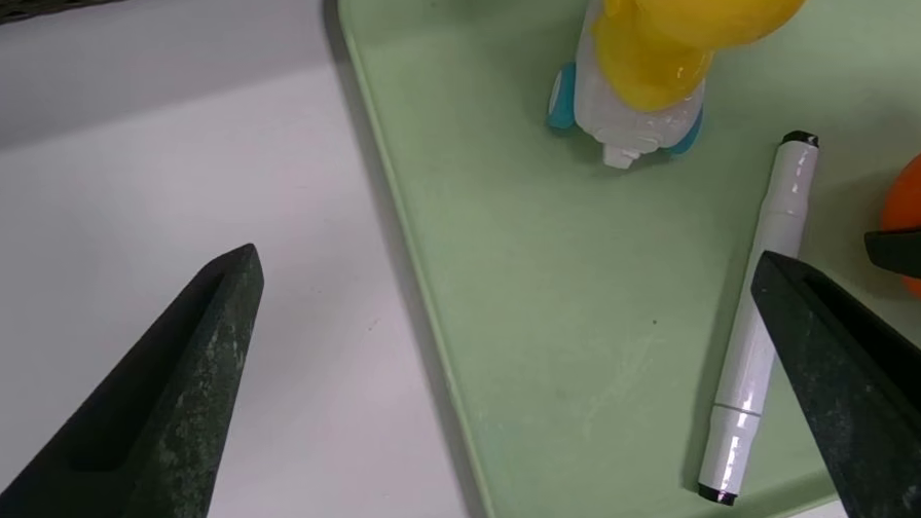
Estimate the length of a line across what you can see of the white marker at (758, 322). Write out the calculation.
Real size: about 15.2 cm
Edges: (714, 501), (805, 132)
Size in pixels = sqrt((805 - 714)^2 + (501 - 132)^2) = 380 px
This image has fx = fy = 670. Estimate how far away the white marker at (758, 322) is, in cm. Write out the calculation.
Depth = focal length * real size / size in pixels = 670 * 15.2 / 380 = 26.8 cm
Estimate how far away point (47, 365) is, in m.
0.253
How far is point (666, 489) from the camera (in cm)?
26.6
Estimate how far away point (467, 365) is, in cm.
26.4
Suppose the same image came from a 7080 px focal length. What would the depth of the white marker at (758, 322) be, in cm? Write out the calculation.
Depth = focal length * real size / size in pixels = 7080 * 15.2 / 380 = 283.2 cm
